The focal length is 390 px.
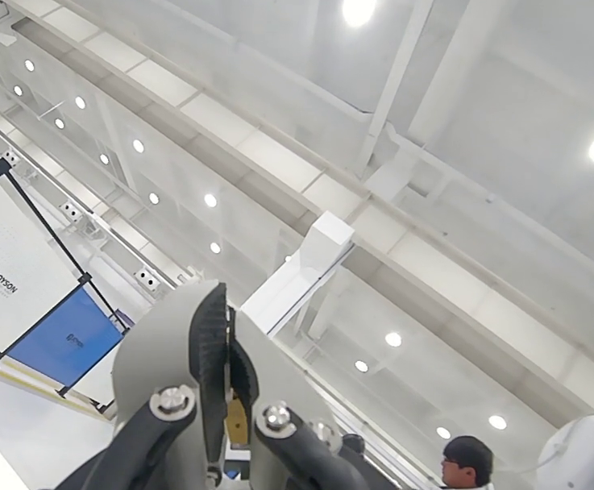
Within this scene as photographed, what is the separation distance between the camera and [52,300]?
306.3 centimetres

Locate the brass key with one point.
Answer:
(237, 422)

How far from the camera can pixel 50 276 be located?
9.522 feet

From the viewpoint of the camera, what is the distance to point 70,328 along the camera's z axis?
3.471m

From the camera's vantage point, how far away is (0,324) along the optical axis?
2703mm

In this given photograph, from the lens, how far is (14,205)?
2334 millimetres

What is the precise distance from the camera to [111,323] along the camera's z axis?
4.004 meters

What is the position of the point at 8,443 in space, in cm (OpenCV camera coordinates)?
(-175.5, 118.3, 192.8)

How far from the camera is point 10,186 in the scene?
224.2cm

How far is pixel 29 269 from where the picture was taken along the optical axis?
2.683 m
